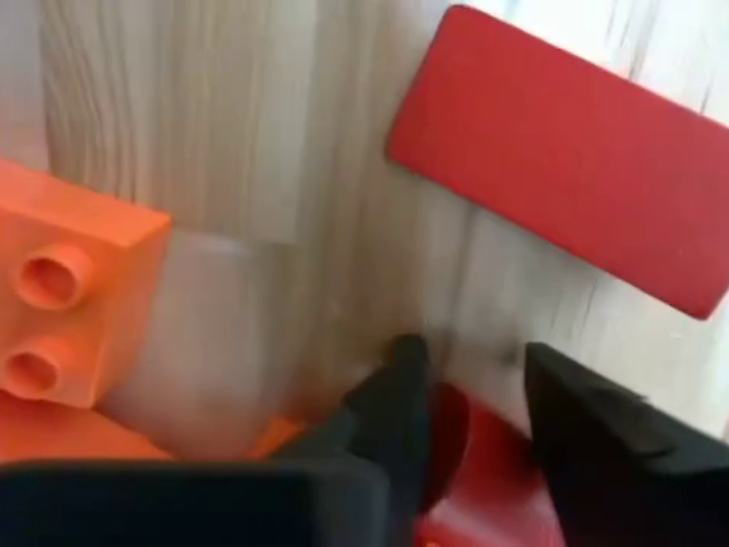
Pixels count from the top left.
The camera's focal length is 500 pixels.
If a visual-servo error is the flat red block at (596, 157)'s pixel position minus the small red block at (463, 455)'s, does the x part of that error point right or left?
Right

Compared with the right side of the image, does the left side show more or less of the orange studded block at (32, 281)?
More

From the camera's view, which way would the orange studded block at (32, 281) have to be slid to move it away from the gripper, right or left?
Left

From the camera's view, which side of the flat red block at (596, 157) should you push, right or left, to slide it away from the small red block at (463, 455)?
Left

